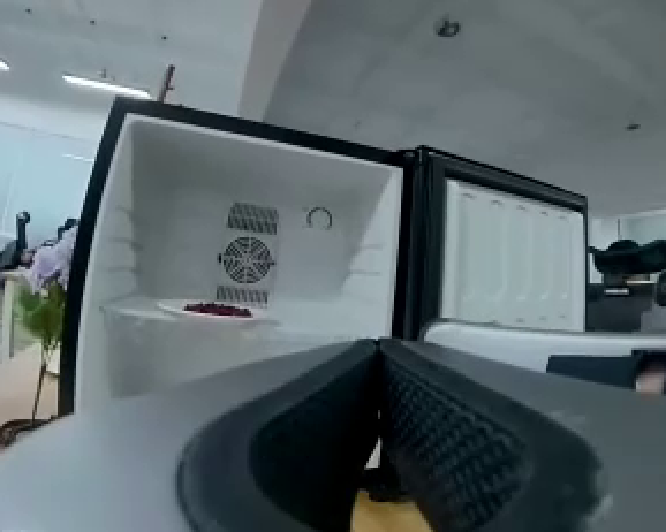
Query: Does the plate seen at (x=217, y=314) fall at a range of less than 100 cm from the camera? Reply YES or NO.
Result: YES
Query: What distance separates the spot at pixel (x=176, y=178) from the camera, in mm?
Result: It's roughly 561 mm from the lens.
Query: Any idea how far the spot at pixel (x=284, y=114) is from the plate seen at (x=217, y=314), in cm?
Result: They're about 454.8 cm apart.
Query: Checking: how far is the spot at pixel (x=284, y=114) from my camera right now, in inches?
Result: I'd say 174.7 in.
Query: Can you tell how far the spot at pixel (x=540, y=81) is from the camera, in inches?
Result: Around 119.2 in.
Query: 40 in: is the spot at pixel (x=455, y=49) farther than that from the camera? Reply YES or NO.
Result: YES
